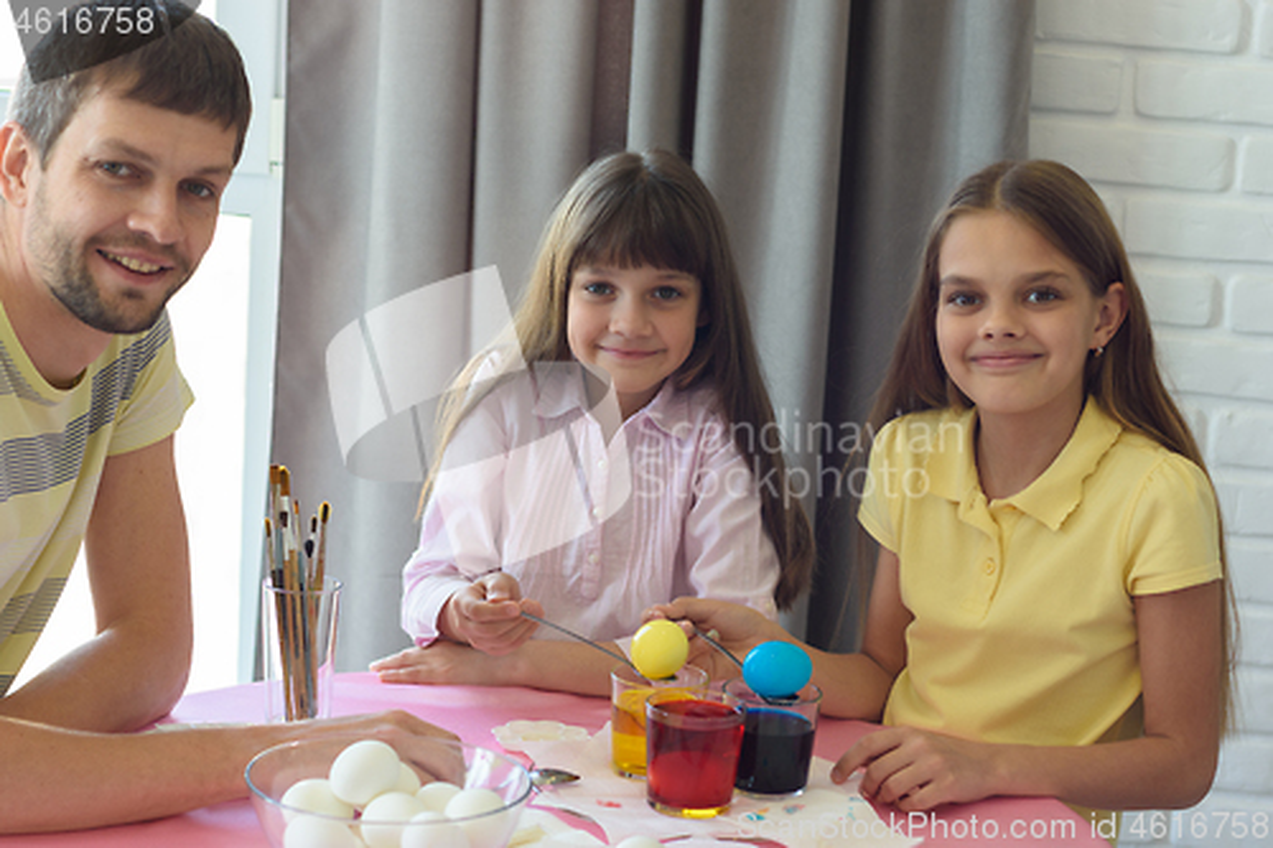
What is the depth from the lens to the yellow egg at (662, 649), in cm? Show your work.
Edge pixels: (658, 619), (658, 679)
Actual span parallel to the image plane ≈ 5.7 cm
Apparent span = 679 - 619 = 60 px
Focal length ≈ 1100 px
Depth = focal length · actual span / apparent span = 1100 · 5.7 / 60 = 104.5 cm
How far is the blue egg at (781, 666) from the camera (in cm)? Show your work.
Edge pixels: (741, 669), (812, 669)
Actual span parallel to the image plane ≈ 6.4 cm
Apparent span = 812 - 741 = 71 px
Depth = focal length · actual span / apparent span = 1100 · 6.4 / 71 = 99.2 cm
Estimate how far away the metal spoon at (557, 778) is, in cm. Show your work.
Edge pixels: (531, 784), (579, 775)
Actual span parallel to the image plane ≈ 4.1 cm
Apparent span = √((579 - 531)² + (784 - 775)²) = 49 px
Depth = focal length · actual span / apparent span = 1100 · 4.1 / 49 = 92.0 cm
